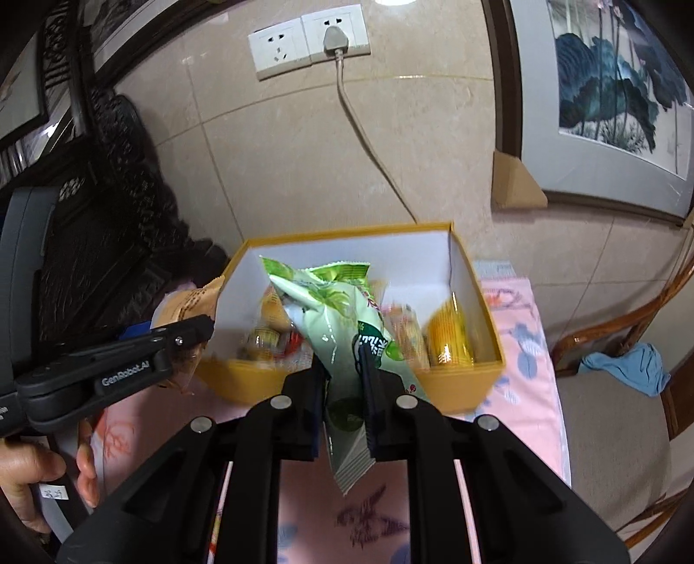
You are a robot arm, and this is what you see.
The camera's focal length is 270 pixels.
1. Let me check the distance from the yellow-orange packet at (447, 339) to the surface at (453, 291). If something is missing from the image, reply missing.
The segment joining the yellow-orange packet at (447, 339) and the surface at (453, 291) has a length of 14 centimeters.
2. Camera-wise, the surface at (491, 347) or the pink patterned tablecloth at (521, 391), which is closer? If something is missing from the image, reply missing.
For the surface at (491, 347) versus the pink patterned tablecloth at (521, 391), closer to the camera is the surface at (491, 347).
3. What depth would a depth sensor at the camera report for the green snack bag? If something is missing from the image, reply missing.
Measured from the camera, the green snack bag is 10 centimeters away.
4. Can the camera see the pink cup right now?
no
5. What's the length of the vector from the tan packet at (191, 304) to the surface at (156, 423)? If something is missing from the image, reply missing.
From the tan packet at (191, 304) to the surface at (156, 423) it is 31 centimeters.
